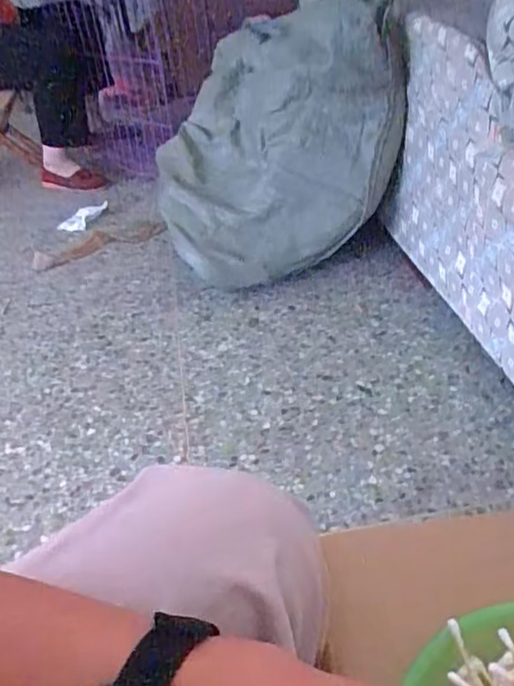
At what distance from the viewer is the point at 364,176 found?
1364 millimetres

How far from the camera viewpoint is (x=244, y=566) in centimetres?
29.4

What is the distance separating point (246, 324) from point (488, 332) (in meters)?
0.540

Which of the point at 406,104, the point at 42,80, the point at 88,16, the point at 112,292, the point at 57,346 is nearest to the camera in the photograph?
the point at 406,104

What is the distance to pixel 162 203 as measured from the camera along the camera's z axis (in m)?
1.632

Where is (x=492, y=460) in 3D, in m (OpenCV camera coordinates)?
(0.391, 0.195, 1.012)

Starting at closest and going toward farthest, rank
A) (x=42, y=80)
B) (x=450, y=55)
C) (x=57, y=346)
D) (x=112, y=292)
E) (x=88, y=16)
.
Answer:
(x=450, y=55)
(x=57, y=346)
(x=112, y=292)
(x=88, y=16)
(x=42, y=80)

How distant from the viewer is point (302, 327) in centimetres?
137.0

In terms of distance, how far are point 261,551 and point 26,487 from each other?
2.967 feet

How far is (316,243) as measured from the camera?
1.466m

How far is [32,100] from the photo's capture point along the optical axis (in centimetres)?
241.7

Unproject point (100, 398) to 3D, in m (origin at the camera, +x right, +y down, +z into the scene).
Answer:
(-0.318, 0.113, 1.251)

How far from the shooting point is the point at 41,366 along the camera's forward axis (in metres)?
1.359

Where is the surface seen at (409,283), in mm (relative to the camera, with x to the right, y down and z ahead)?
(365, -142, 1471)

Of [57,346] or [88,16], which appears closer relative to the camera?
[57,346]

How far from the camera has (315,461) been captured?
105.8 centimetres

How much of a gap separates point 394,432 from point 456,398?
0.142 m

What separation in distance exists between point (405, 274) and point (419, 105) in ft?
1.302

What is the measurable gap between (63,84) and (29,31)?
196 millimetres

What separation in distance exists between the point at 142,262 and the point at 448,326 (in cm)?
81.9

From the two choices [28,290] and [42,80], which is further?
[42,80]

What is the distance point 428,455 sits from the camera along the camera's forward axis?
103.9 cm

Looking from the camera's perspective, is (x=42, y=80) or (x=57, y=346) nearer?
(x=57, y=346)
